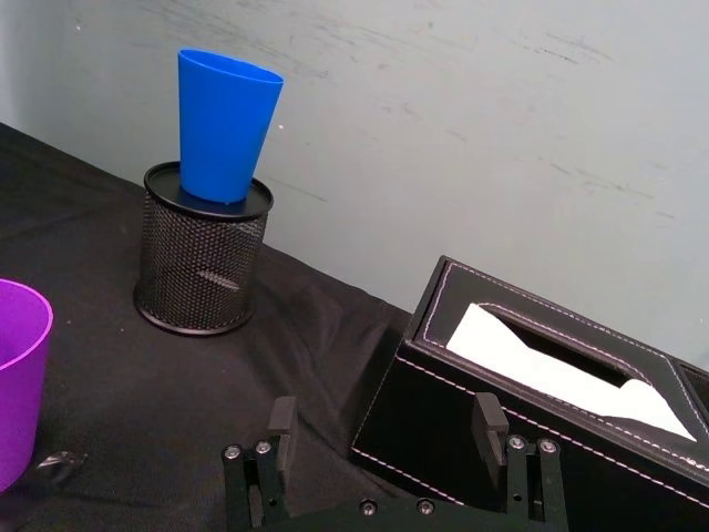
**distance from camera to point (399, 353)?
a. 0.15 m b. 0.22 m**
b. 0.22 m

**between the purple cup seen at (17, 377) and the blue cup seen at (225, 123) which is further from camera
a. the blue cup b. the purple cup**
a. the blue cup

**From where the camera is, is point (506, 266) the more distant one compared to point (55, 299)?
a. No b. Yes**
b. Yes

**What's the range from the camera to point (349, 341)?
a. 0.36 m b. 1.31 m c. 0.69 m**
a. 0.36 m

